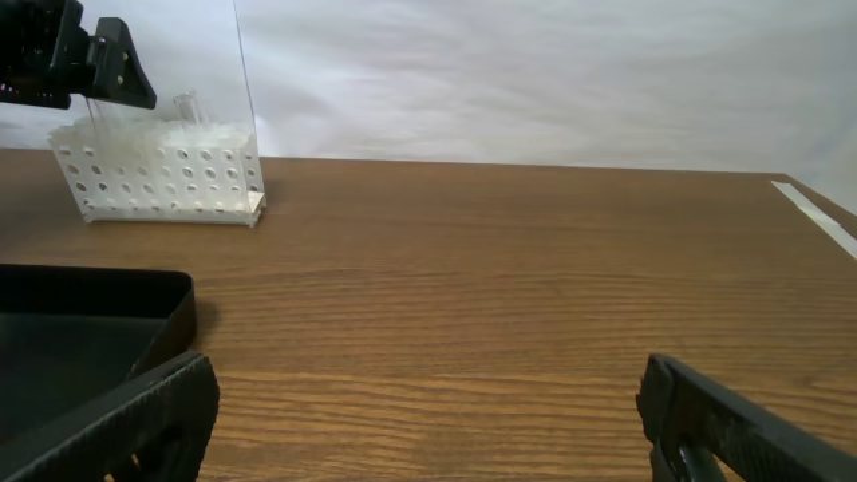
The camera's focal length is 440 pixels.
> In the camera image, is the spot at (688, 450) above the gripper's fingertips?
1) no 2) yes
1
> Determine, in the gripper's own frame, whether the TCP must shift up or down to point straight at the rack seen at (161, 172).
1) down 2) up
1
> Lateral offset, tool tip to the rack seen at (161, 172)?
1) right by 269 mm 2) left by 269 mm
2
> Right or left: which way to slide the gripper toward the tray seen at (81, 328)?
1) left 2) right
1
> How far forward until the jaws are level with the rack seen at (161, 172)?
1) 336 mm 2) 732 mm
1
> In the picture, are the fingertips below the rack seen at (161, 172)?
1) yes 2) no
1
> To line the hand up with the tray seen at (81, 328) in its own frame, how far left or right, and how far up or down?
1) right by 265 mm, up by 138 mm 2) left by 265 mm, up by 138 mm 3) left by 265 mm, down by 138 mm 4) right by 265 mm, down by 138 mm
3
